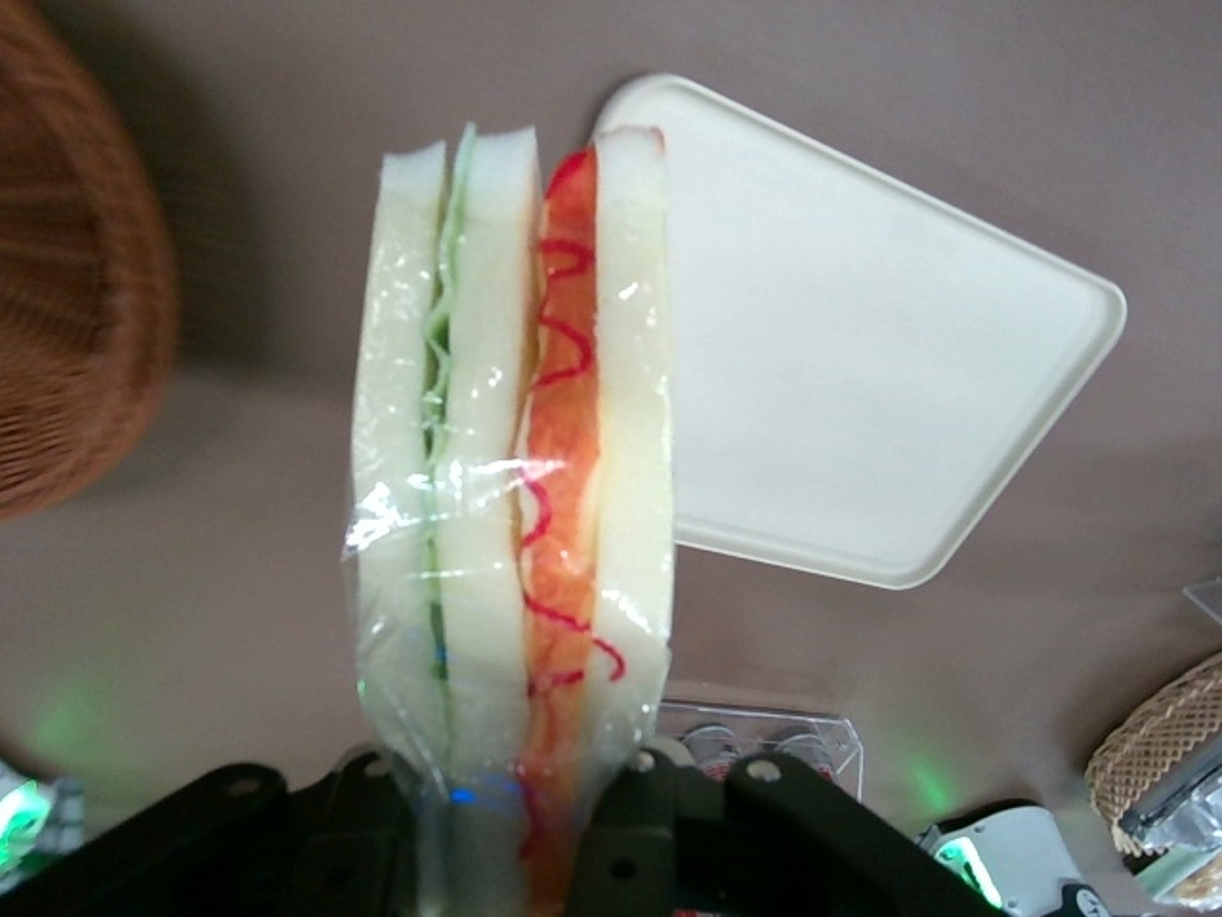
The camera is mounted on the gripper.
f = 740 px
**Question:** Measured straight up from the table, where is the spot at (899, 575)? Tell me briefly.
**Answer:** It's 0.000 meters up.

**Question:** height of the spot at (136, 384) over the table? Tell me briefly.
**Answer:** It's 0.057 meters up.

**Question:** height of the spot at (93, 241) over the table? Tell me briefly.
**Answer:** Its height is 0.017 meters.

